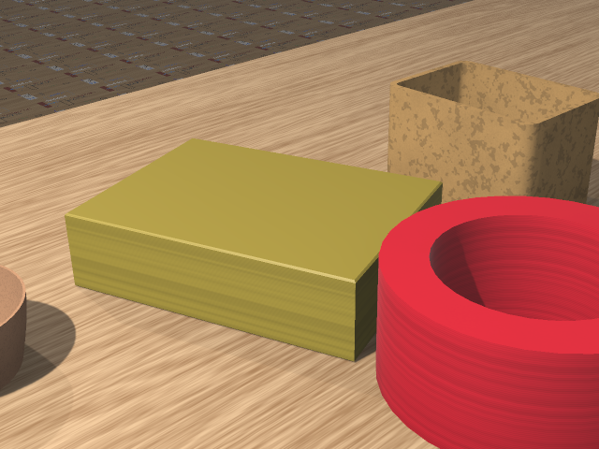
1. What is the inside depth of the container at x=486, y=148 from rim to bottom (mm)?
~61 mm
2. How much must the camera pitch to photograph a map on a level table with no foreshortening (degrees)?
~63 degrees
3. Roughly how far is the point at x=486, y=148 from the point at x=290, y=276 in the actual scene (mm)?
~127 mm
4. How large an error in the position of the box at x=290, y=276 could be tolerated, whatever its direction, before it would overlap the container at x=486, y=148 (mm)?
~23 mm
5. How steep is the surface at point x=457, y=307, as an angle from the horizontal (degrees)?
~0 degrees
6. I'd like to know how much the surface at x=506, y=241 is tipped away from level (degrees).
~90 degrees
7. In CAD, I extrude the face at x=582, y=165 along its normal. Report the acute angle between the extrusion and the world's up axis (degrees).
~90 degrees
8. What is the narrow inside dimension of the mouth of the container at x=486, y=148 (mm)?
~56 mm
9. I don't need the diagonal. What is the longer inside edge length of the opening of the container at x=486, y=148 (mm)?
~80 mm
